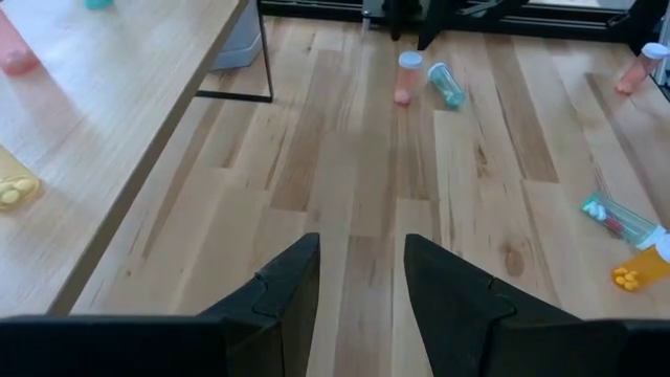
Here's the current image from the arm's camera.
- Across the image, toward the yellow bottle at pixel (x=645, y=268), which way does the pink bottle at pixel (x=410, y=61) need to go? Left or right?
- Right
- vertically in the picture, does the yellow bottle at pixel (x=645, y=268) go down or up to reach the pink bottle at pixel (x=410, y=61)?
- Up
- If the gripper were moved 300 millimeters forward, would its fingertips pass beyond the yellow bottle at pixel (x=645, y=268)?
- Yes
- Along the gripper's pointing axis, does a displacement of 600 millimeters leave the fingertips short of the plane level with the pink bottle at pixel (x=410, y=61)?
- No
